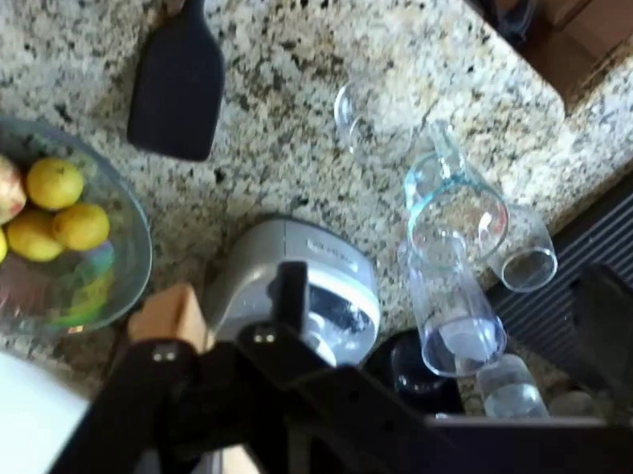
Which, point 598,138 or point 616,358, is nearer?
point 616,358

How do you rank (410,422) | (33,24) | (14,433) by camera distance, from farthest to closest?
(14,433) > (33,24) > (410,422)

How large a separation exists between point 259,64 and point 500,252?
36.7 cm

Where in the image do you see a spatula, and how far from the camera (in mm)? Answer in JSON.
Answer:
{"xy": [177, 91], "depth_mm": 653}

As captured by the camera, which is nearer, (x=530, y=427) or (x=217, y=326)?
(x=530, y=427)

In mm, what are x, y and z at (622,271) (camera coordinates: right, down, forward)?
(435, 49, 824)

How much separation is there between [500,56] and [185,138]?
0.368 m

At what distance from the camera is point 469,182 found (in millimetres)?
627

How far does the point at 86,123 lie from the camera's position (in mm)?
690

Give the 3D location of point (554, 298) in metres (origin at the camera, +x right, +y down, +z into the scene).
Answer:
(0.348, 0.091, 0.849)

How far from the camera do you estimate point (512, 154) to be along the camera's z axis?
0.737 meters

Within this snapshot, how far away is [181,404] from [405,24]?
60.3 cm

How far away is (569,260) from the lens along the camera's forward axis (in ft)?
2.650

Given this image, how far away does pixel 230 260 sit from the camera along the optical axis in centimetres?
75.4

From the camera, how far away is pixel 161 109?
0.662 meters

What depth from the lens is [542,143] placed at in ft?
2.387

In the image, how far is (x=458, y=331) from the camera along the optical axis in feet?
2.294

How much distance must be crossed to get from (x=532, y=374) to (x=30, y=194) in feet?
2.570
